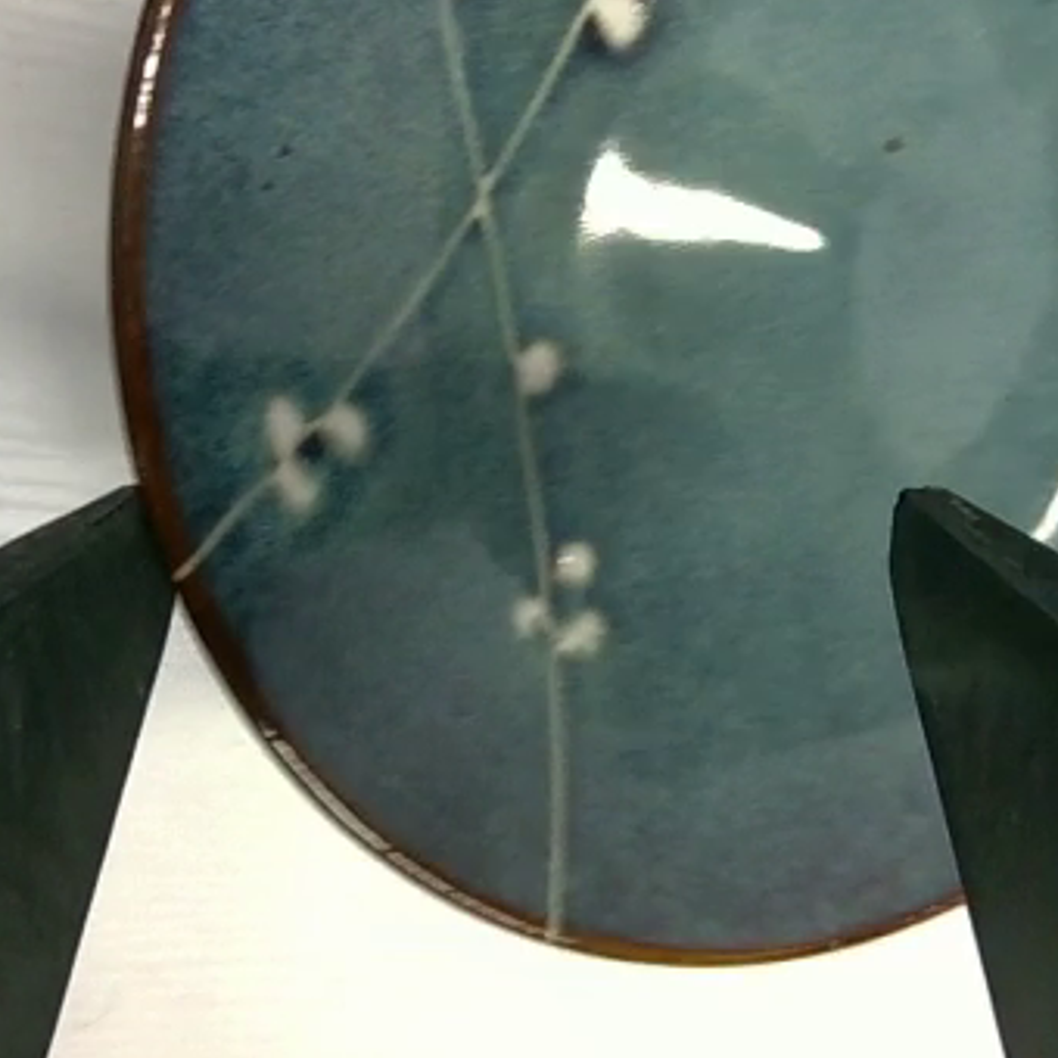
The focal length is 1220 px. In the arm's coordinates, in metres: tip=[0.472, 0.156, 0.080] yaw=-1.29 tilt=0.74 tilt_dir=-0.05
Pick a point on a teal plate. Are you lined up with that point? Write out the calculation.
Teal plate: pixel (745, 76)
Spot straight below the gripper: (492, 469)
Gap right in the picture ≈ 0.041 m
Gap up in the picture ≈ 0.054 m
Picture right, in the arm's axes = (cos(yaw), sin(yaw)) = (cos(-1.29), sin(-1.29)) = (0.277, -0.961)
Picture up, in the arm's axes = (-sin(yaw), cos(yaw)) = (0.961, 0.277)
Move = gap right · picture right + gap up · picture up = 0.041 · (0.277, -0.961) + 0.054 · (0.961, 0.277) = (0.063, -0.024) m
New position = tip + move = (0.472, 0.156) + (0.063, -0.024) = (0.535, 0.132) m
Distance to move = √(0.063² + (-0.024)²) = 0.067 m
Lined up (within 0.02 m)? 0.067 ≥ 0.02, so no
